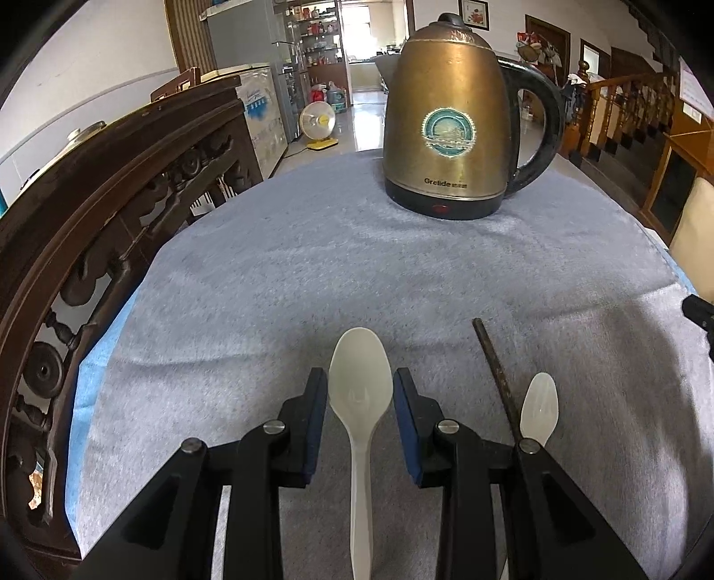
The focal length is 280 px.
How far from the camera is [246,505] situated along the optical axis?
4.9cm

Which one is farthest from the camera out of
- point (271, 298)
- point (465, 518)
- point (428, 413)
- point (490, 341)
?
point (271, 298)

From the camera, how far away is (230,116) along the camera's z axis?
0.480 meters

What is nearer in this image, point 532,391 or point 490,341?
point 532,391

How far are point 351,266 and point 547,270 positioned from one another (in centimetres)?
19.6

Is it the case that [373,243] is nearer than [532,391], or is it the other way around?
[532,391]

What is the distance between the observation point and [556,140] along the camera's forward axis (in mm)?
209

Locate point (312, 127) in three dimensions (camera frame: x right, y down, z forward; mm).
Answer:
(-375, -1521, 1943)

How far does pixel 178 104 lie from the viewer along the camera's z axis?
301mm

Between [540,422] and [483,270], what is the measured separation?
142 millimetres

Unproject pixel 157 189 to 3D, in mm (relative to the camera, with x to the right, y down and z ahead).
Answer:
(-313, -185, 317)

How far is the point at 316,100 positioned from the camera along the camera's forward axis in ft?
9.575

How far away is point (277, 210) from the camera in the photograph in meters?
0.324

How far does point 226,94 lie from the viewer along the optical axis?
1.446ft

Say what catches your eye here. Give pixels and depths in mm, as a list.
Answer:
- brass electric kettle [451,125]: 204 mm
- small white spoon [540,408]: 148 mm
- dark thin stick [498,375]: 169 mm
- grey cloth [313,277]: 243 mm
- large white plastic spoon [360,402]: 117 mm

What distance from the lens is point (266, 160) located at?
1665 millimetres

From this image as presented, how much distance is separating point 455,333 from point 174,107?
538 millimetres

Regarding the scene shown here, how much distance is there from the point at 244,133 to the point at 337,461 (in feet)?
2.467
